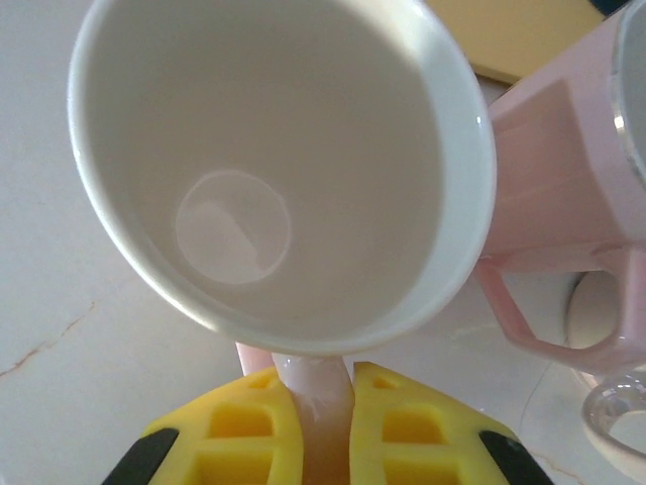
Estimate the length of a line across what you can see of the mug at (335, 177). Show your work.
Real span ~ 7.5 cm
Edges: (81, 177), (495, 177)
Span in the image = 495 - 81 = 414 px
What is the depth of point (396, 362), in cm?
19.0
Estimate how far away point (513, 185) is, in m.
0.134
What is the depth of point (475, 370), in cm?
20.5
